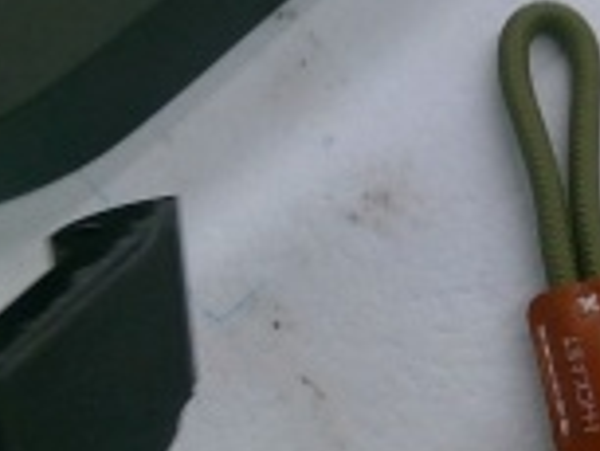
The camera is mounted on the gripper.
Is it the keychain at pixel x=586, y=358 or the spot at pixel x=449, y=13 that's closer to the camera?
the keychain at pixel x=586, y=358

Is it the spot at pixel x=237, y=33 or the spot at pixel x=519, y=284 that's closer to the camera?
the spot at pixel x=519, y=284

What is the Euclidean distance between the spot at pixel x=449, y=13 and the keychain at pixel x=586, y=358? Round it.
0.09 m

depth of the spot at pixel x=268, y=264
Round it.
0.19 m

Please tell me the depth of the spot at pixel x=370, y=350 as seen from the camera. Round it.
0.18 m

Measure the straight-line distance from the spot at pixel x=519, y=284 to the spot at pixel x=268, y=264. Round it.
0.06 m

